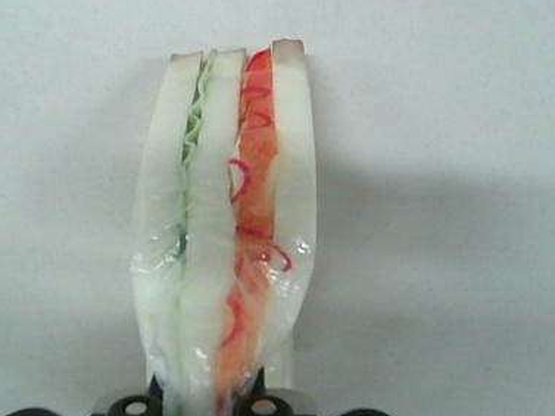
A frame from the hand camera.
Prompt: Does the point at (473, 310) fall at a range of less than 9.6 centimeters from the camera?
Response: Nope.

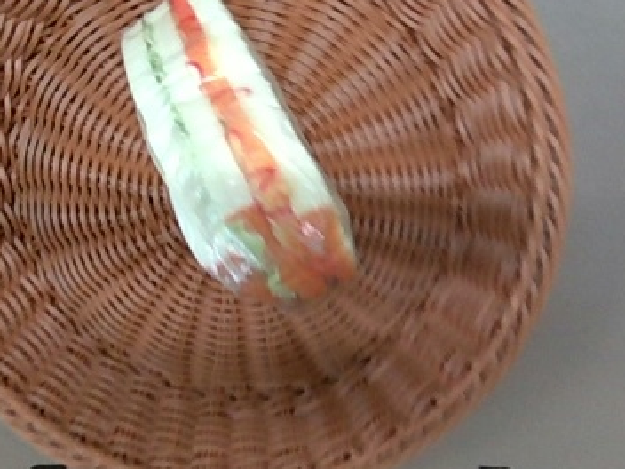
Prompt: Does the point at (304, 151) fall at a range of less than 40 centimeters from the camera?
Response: Yep.

